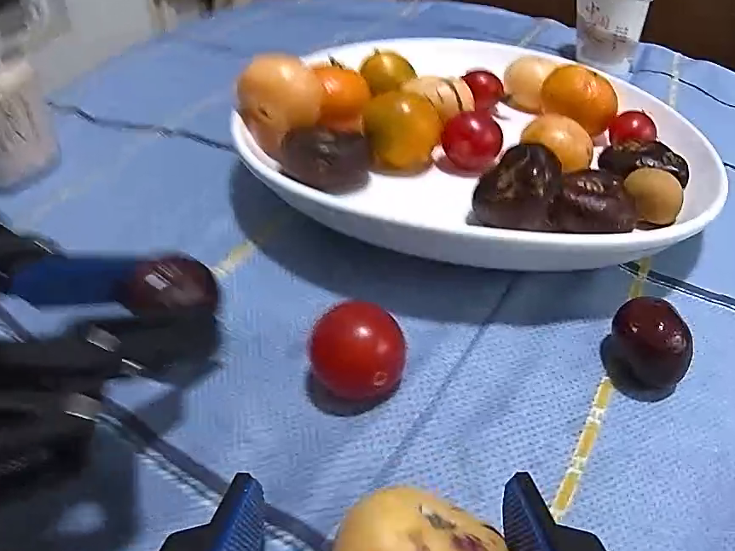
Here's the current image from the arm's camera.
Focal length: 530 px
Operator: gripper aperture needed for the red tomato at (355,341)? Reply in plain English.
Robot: Width-wise, the red tomato at (355,341) comes in at 2.9 centimetres.
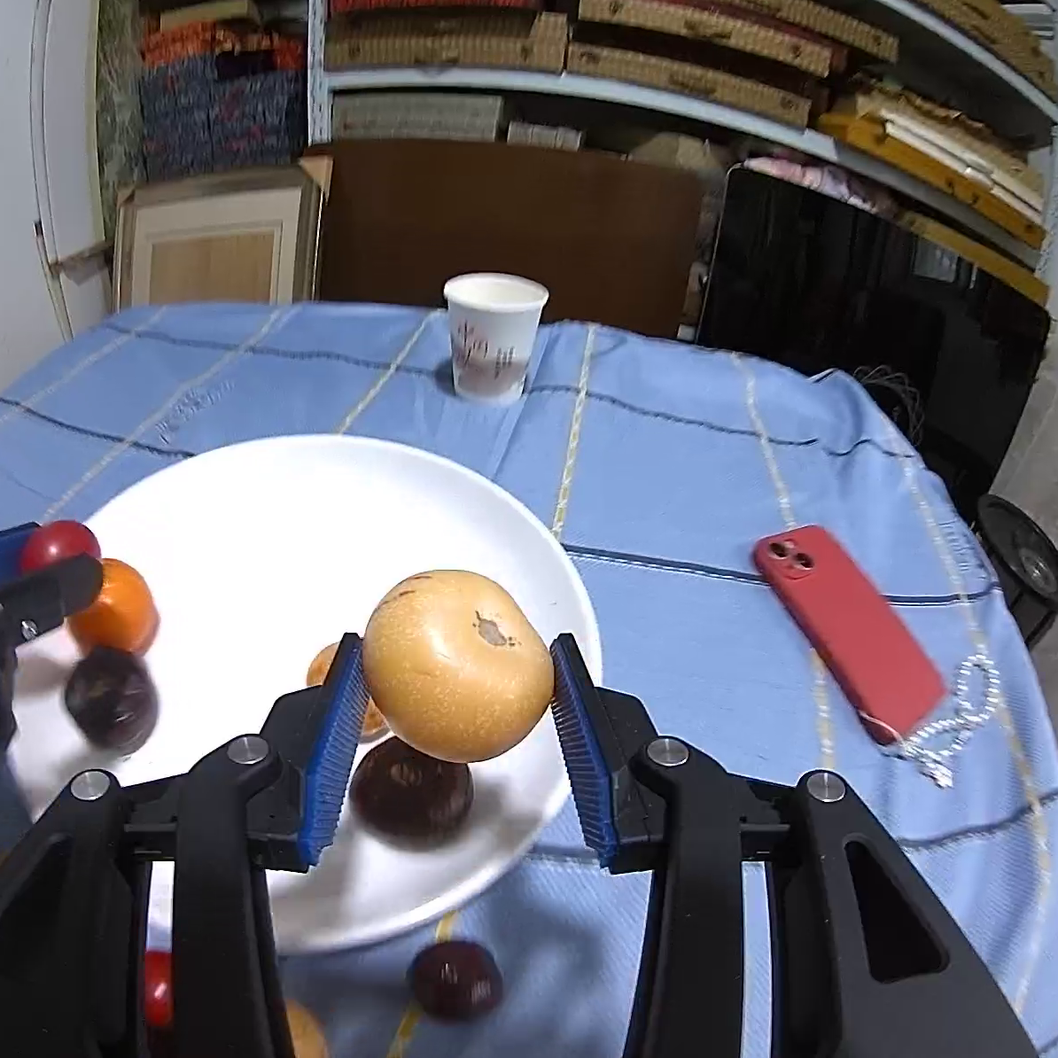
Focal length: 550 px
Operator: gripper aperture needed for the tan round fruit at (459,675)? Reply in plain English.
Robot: Width-wise, the tan round fruit at (459,675) comes in at 3.5 centimetres.
